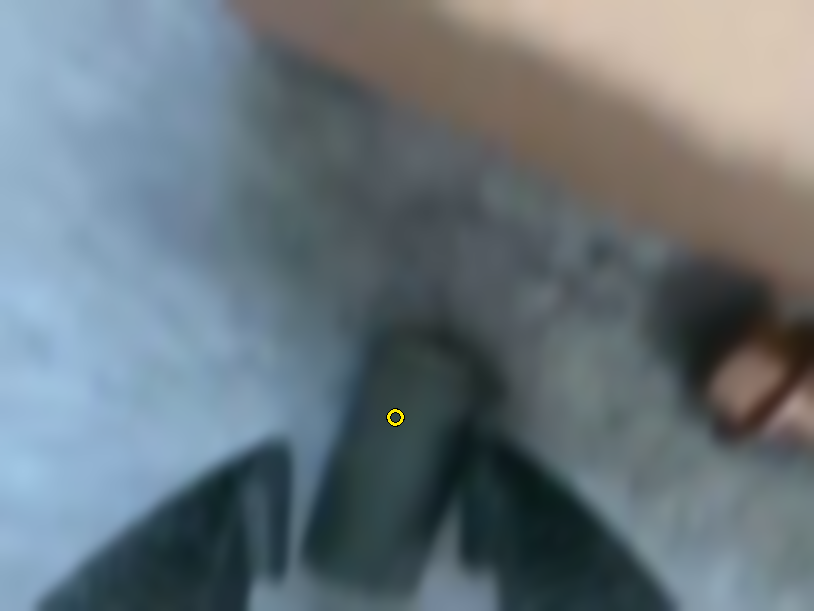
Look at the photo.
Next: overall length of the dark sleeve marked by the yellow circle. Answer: about 4 cm
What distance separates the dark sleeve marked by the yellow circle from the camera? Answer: about 13 cm
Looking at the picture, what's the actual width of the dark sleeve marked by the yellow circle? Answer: about 2 cm
